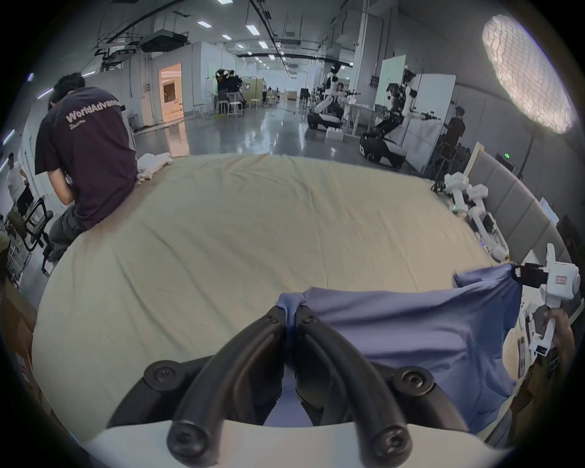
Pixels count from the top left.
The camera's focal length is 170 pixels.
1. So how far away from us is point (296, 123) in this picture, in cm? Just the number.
356.5
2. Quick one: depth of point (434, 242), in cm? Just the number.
41.7
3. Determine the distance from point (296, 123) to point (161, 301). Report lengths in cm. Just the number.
434.4
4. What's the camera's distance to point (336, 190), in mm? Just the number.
537
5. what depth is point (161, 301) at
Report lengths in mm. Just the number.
232
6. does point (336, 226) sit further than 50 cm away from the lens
Nope.
